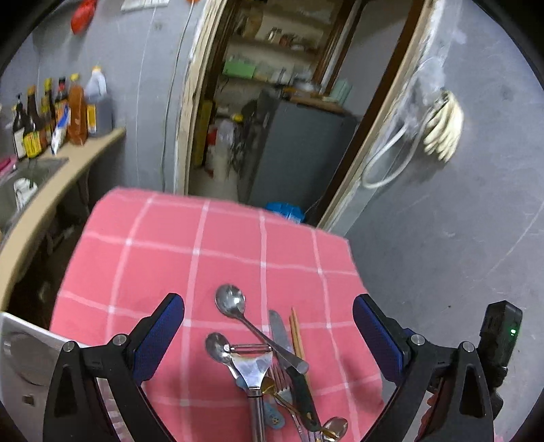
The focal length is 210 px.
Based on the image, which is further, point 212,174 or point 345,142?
point 212,174

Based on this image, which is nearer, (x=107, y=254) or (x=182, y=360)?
(x=182, y=360)

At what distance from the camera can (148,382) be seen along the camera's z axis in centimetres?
16.7

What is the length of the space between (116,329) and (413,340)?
288 millimetres

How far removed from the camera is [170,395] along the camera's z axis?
166 millimetres

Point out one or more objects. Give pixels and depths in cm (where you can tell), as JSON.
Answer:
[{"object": "white perforated utensil basket", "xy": [24, 350]}, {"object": "doorway", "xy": [272, 102], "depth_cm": 96.0}, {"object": "dark-handled knife", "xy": [290, 370], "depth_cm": 21.9}, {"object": "peeler", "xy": [253, 364], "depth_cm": 21.7}, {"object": "pink checked tablecloth", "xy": [211, 248], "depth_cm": 30.4}, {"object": "kitchen counter", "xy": [51, 180]}]

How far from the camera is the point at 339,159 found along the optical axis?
1.148m

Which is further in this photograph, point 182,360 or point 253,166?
point 253,166

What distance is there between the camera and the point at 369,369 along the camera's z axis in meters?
0.254

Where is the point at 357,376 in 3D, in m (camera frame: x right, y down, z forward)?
(0.133, 0.210, 0.241)

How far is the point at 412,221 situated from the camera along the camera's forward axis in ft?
2.093

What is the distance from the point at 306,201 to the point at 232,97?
1.205 m

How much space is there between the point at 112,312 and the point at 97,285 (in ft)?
0.146

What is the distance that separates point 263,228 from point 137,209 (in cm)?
22.7

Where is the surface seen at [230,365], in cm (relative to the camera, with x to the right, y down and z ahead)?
(-4.7, 15.6, 21.6)

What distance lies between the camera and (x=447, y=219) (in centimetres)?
48.6

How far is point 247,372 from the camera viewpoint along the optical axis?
20.9 centimetres

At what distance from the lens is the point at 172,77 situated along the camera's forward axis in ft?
1.495
